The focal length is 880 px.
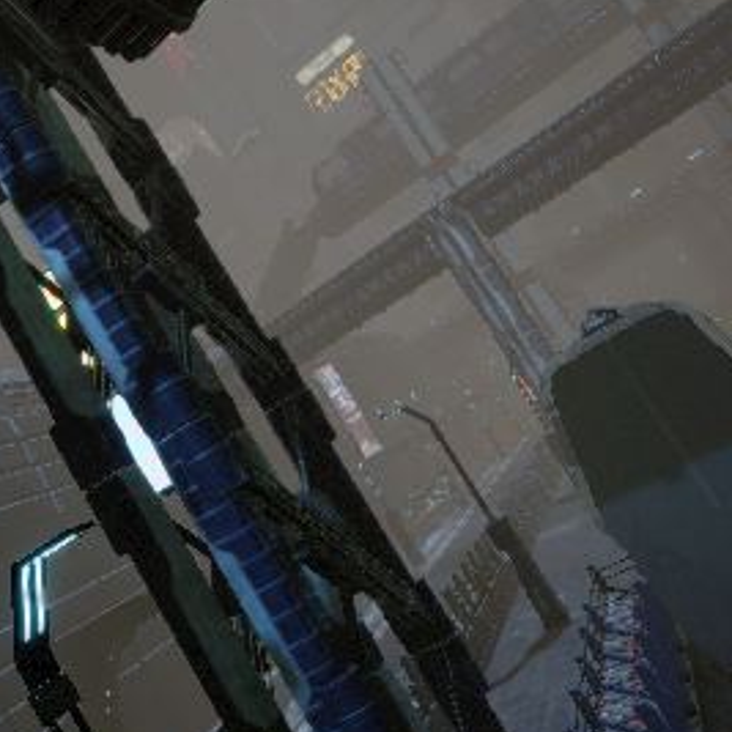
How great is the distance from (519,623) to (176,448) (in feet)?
52.4

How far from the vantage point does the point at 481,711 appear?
9307 mm

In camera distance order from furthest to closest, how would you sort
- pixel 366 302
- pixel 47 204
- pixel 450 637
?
pixel 366 302 → pixel 450 637 → pixel 47 204

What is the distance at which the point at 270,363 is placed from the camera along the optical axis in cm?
940

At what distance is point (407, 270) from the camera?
37.6 metres

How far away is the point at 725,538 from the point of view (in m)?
13.5

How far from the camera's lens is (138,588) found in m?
28.0

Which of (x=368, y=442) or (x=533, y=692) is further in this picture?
(x=368, y=442)

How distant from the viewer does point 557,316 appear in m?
58.7

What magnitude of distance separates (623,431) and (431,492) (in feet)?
136

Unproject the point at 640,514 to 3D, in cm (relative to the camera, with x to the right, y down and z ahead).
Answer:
(374, 217, 1375)

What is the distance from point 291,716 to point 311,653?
60.0 feet

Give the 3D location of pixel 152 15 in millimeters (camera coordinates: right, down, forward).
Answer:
(-2244, -3598, 8968)

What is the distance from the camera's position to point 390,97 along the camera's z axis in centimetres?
6057

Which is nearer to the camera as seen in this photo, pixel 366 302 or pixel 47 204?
pixel 47 204

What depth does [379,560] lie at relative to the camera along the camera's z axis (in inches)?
372

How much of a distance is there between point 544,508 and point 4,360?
98.2 ft

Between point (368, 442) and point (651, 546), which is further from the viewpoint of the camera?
point (368, 442)

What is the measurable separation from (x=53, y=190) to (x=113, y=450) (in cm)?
232

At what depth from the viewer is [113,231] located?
8.00m

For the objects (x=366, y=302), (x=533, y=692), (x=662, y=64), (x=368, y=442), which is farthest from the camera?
(x=368, y=442)

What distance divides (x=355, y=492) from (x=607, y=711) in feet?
16.8

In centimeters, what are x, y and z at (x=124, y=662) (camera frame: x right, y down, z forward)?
(-726, 891, 2499)
